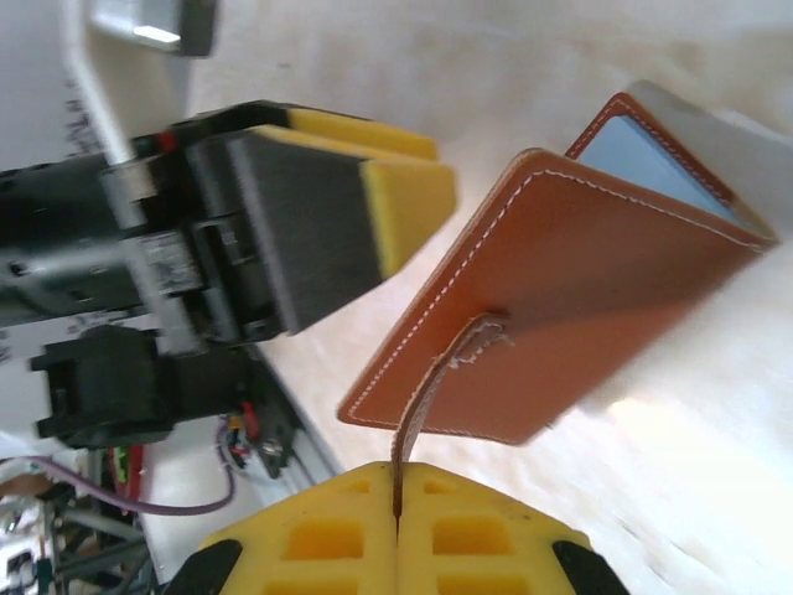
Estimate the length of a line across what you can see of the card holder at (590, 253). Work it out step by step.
True size ≈ 13.2 cm
Edges: (367, 424), (695, 160)
Size in pixels = √((695 − 367)² + (424 − 160)²) = 421 px
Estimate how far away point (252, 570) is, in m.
0.058
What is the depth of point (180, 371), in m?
0.392
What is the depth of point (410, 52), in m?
0.256
